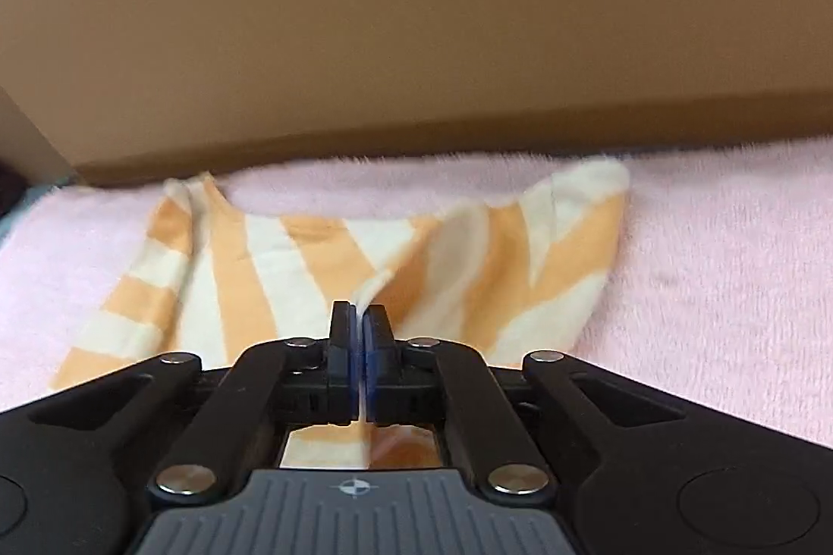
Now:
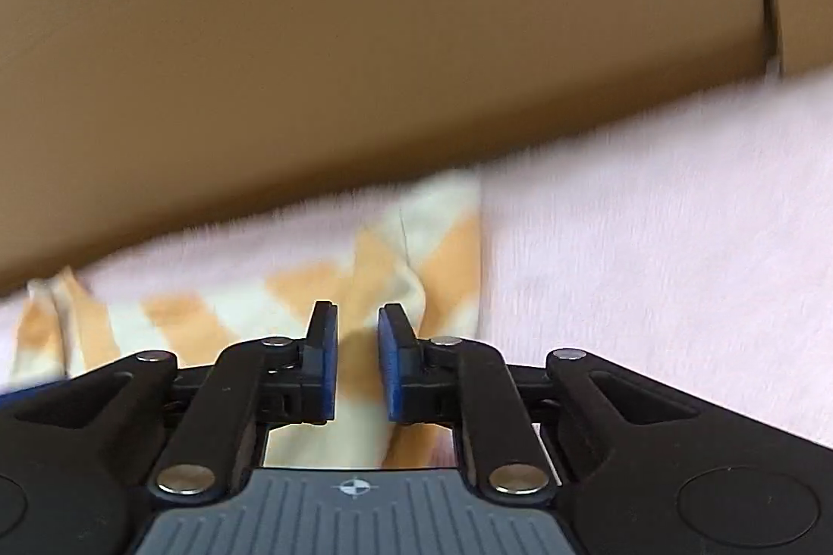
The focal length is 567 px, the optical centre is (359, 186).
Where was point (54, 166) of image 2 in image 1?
[208, 72]
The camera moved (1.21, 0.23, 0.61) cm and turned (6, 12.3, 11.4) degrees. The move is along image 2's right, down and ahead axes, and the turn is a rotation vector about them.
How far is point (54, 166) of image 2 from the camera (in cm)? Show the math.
Match in image 1: (208, 72)
Lens distortion: too large to triangulate
Depth ≈ 30.7 cm
